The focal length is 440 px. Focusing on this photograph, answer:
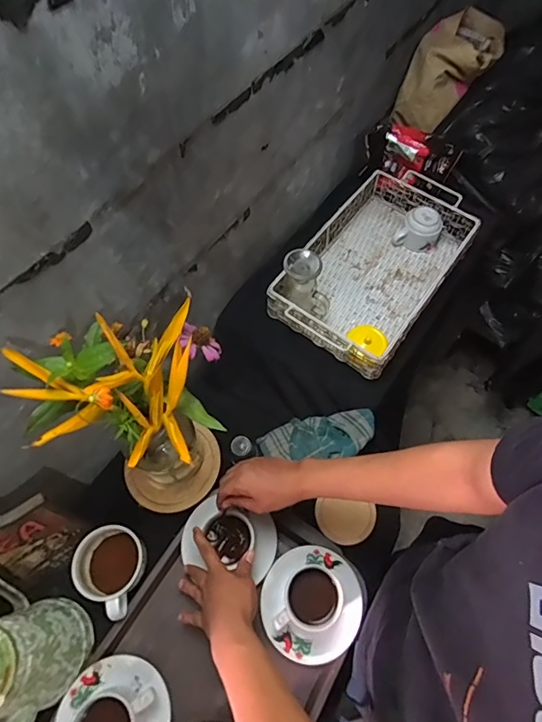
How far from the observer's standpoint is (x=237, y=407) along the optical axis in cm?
83.5

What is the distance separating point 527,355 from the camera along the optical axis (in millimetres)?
1157

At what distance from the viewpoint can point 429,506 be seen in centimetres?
49.1

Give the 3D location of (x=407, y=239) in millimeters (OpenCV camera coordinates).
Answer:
(281, -250, 872)

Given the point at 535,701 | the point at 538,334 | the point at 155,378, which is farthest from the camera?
the point at 538,334

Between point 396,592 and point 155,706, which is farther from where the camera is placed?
point 155,706

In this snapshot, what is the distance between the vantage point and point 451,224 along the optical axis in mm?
876

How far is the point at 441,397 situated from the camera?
144.8 cm

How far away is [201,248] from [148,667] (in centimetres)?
60.5

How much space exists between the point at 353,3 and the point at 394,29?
6.52 inches

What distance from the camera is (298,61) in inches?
24.19

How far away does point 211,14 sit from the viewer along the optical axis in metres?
0.44

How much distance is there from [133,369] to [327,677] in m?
0.50

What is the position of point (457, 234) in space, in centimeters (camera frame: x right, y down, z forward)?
(39.0, -26.5, 88.0)

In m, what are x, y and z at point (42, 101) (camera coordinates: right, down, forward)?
(-0.186, -0.213, 0.359)

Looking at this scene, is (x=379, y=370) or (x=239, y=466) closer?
(x=239, y=466)

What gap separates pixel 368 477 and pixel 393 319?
39.6 cm

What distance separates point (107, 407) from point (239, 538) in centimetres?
36.3

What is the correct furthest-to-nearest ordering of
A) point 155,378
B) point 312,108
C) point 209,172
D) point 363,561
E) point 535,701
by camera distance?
point 363,561 > point 312,108 > point 209,172 > point 155,378 > point 535,701

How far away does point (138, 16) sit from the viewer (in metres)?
0.38

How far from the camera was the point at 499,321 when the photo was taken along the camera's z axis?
1098mm

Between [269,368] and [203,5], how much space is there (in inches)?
21.21
